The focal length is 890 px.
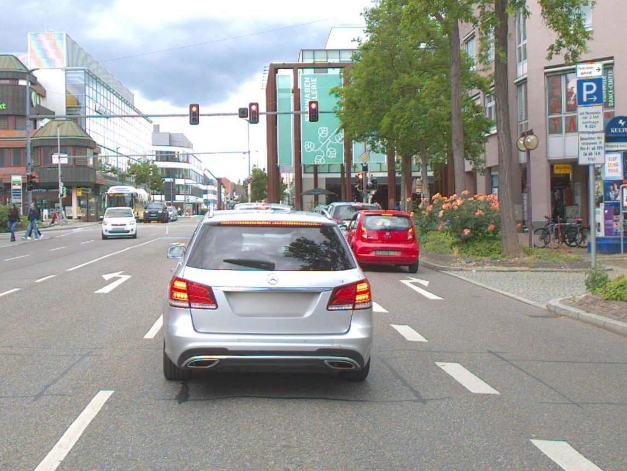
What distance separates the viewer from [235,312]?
273 inches

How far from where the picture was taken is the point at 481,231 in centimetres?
2642

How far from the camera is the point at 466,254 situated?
956 inches

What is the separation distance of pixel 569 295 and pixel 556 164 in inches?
1196

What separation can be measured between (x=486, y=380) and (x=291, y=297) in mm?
2144

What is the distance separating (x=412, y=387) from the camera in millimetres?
7715

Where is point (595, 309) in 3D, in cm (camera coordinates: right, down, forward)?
(403, 100, 1300)

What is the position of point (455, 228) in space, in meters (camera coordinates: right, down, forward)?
(4.12, -0.21, 26.06)

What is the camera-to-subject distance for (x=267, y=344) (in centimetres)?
692

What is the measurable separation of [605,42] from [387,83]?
11052 millimetres

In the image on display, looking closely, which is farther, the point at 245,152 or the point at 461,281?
the point at 245,152

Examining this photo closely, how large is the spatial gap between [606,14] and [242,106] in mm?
17732

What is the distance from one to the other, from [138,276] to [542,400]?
12.7m

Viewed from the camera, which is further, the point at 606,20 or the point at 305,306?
the point at 606,20

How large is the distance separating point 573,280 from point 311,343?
13.6 meters

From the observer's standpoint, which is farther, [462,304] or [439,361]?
[462,304]

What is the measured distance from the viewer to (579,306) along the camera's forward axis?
13.6m

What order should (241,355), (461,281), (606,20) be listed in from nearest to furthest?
(241,355)
(461,281)
(606,20)

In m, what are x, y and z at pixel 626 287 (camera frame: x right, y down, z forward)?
(4.53, 0.72, 13.18)

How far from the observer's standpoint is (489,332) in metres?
11.3

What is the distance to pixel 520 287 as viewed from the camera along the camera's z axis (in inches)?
695

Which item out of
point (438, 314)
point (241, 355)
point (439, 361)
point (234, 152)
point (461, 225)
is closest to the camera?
point (241, 355)

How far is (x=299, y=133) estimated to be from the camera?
75.7 m
